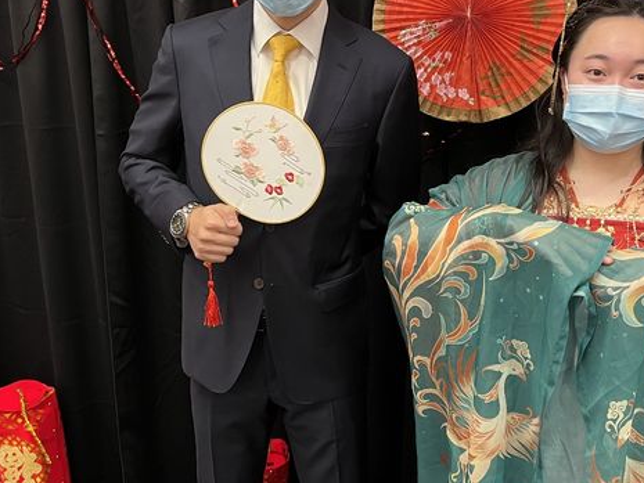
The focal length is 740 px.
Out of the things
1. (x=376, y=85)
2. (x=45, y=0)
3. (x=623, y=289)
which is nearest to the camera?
(x=623, y=289)

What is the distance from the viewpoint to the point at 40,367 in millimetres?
2264

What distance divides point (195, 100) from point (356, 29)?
0.31m

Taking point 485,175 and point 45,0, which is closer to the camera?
point 485,175

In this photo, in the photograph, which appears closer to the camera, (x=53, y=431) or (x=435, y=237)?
(x=435, y=237)

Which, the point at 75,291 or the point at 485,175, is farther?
the point at 75,291

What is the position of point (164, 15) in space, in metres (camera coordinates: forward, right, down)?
(1.77, -0.37, -0.54)

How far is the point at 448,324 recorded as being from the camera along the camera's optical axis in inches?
48.5

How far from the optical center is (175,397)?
211 centimetres

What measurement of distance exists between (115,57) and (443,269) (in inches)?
41.5

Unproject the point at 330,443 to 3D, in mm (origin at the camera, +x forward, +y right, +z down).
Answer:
(1416, 16, 388)

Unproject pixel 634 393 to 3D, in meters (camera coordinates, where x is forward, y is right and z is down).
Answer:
(1.10, 0.47, 0.23)

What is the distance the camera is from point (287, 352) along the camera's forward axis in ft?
4.41

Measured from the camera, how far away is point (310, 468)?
1.45 m

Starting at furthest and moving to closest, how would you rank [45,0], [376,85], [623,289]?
[45,0]
[376,85]
[623,289]

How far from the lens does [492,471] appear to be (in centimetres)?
119

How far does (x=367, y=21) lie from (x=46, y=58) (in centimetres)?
86

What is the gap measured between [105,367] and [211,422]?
84 cm

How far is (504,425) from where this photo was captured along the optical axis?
1189mm

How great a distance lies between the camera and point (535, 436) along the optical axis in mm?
1179

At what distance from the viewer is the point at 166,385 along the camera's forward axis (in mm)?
2098

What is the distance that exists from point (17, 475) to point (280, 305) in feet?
3.94

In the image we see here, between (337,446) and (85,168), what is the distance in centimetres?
100
